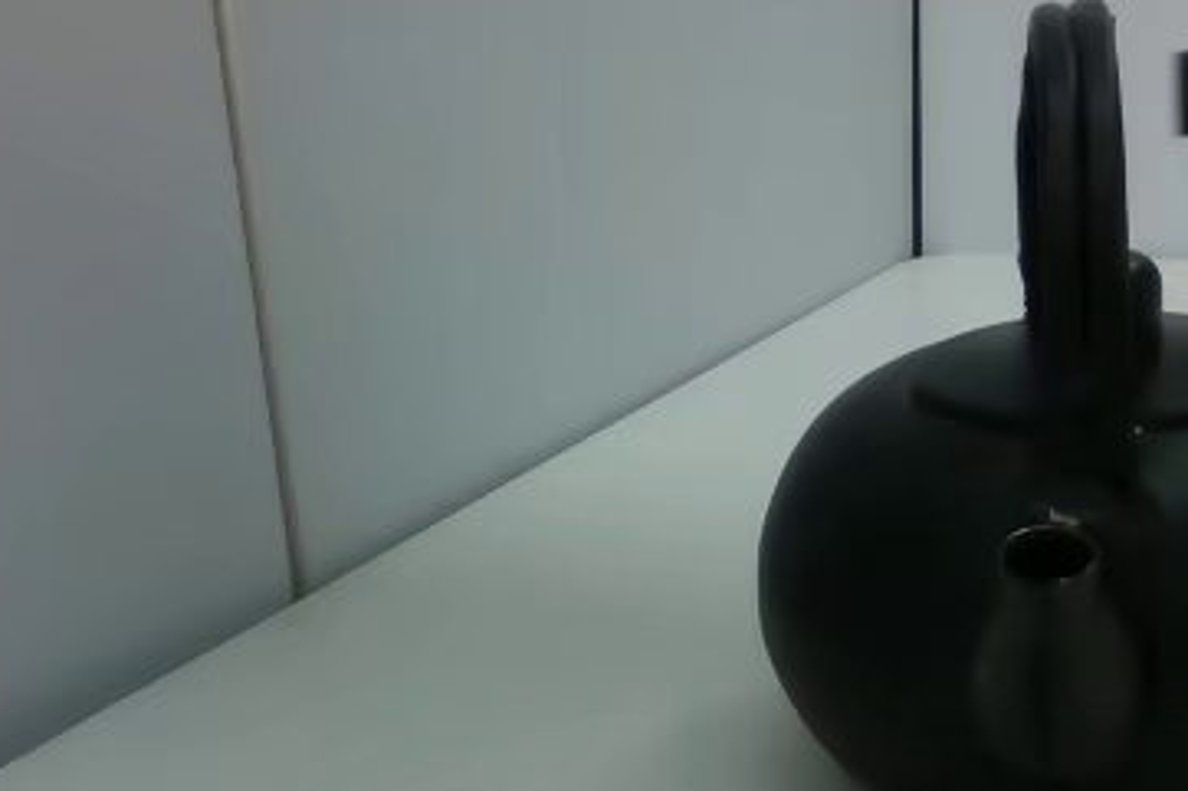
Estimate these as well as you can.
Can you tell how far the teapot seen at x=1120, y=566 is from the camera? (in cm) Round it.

35 cm

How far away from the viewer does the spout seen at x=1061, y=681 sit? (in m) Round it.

0.35 m

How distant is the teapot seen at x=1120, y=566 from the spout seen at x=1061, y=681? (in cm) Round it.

2 cm

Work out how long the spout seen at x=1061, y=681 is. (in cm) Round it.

5 cm

